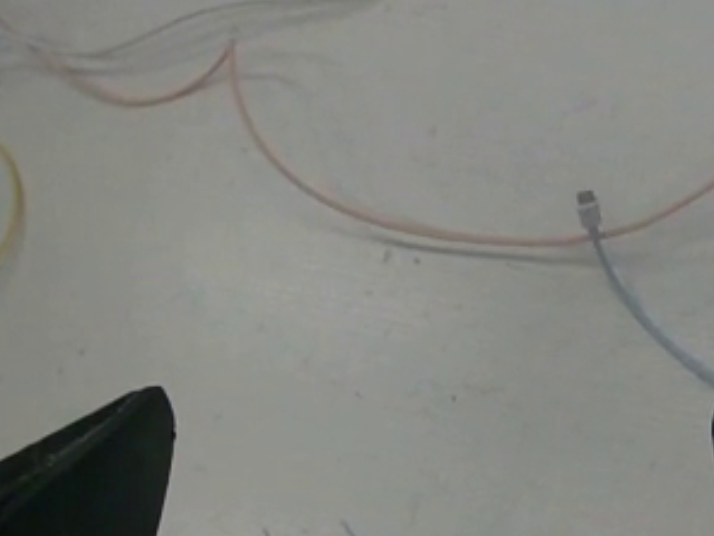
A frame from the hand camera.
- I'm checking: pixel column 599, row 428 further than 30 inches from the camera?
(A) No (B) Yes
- A
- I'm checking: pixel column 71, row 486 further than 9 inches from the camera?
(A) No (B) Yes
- A
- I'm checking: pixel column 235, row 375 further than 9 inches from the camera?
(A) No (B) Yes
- B
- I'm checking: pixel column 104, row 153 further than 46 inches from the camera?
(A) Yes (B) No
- B
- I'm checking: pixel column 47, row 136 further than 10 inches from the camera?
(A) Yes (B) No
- A
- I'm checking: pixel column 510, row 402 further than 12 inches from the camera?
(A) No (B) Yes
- B
